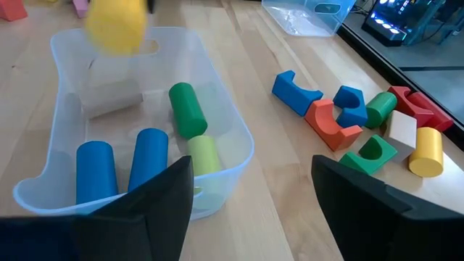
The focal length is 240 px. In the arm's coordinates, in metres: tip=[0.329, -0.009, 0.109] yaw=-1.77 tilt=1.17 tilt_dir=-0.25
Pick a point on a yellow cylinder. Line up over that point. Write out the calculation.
Yellow cylinder: pixel (425, 158)
Spot straight below the gripper: (229, 256)
Gap right in the picture ~ 0.216 m
Gap up in the picture ~ 0.101 m
Picture right, in the arm's axes = (cos(yaw), sin(yaw)) = (cos(-1.77), sin(-1.77)) = (-0.198, -0.980)
Picture up, in the arm's axes = (-sin(yaw), cos(yaw)) = (0.980, -0.198)
Move = gap right * picture right + gap up * picture up = 0.216 * (-0.198, -0.980) + 0.101 * (0.980, -0.198) = (0.056, -0.232) m
New position = tip + move = (0.329, -0.009) + (0.056, -0.232) = (0.385, -0.241) m
Distance to move = sqrt(0.056**2 + (-0.232)**2) = 0.239 m
Lined up to begin with (within 0.02 m)? 0.239 >= 0.02, so no
